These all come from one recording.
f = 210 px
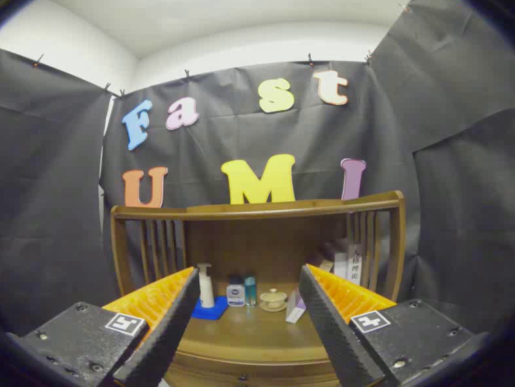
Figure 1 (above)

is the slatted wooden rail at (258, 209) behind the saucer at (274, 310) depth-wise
nope

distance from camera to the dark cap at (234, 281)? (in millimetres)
603 mm

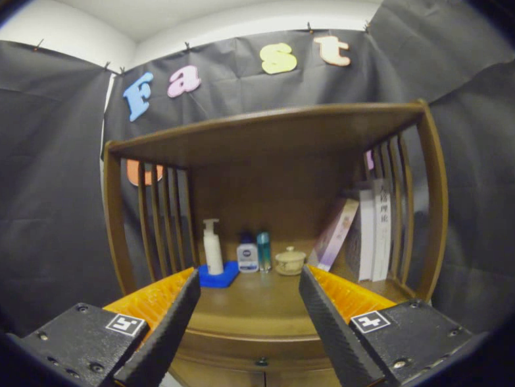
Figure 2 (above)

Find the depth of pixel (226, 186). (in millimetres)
615 mm

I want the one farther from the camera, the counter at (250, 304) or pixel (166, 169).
pixel (166, 169)

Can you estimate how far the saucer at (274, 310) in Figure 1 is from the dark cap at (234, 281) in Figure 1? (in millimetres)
164 mm

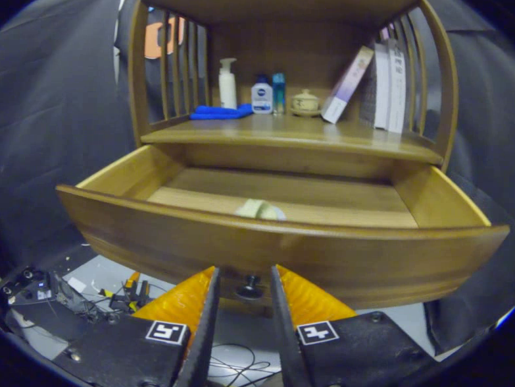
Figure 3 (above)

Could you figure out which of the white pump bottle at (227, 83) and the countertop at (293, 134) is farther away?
the white pump bottle

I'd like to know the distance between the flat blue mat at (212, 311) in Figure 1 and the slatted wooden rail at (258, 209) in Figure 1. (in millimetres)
462 mm

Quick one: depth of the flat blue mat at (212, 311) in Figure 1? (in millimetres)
533 mm

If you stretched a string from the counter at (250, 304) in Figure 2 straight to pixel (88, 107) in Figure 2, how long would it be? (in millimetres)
1441 mm

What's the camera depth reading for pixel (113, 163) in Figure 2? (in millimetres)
329 mm

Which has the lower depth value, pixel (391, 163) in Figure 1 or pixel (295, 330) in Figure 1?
pixel (295, 330) in Figure 1

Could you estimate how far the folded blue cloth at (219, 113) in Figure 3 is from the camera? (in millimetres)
488 mm

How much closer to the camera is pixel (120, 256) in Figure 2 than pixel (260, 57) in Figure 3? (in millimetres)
182 mm

